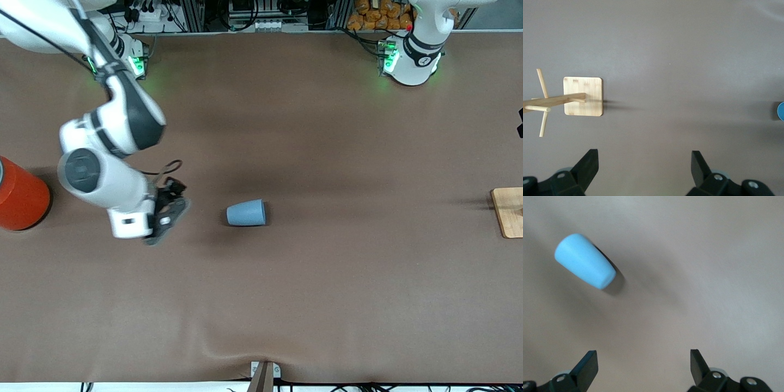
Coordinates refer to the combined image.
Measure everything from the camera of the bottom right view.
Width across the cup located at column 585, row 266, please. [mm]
70
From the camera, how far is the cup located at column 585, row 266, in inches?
11.8
